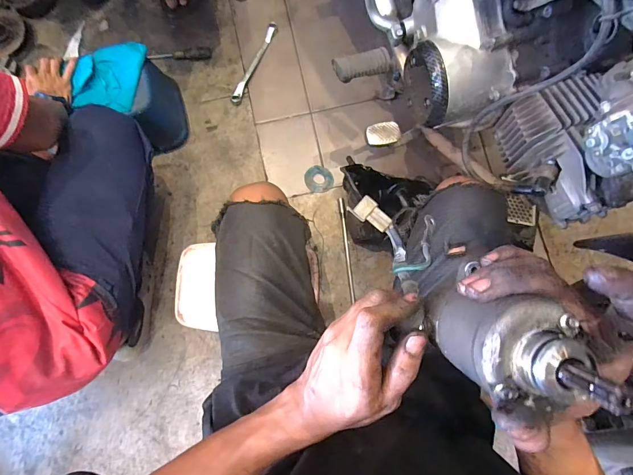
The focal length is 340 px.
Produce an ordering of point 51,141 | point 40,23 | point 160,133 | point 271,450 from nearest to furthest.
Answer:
point 271,450 < point 51,141 < point 160,133 < point 40,23

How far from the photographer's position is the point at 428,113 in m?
0.515

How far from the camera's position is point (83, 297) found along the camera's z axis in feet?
1.714

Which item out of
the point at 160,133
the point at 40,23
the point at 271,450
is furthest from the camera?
the point at 40,23

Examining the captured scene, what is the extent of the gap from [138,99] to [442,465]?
802mm

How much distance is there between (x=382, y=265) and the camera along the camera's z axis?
2.652 ft

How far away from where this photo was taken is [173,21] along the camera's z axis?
2.983 ft

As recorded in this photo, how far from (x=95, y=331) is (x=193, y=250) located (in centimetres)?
22.1

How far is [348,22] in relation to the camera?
929mm

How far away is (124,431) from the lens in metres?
0.779

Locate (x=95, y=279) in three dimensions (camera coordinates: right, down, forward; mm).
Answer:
(-355, 67, 541)

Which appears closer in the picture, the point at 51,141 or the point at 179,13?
the point at 51,141

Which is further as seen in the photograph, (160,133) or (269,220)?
(160,133)

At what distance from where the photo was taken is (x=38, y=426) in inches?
30.93

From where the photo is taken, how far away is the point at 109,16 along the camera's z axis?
901mm

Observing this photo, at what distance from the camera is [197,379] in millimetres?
788

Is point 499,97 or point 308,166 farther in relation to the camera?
point 308,166

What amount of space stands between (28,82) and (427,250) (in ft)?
2.739

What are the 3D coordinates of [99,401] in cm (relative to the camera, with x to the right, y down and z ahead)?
(-51.0, 38.4, 79.1)

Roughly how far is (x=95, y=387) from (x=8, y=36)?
3.013 ft

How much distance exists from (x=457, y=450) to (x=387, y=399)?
127mm

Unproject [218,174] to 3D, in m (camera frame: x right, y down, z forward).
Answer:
(-0.246, -0.158, 0.849)

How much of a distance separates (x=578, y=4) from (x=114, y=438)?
1.151 metres
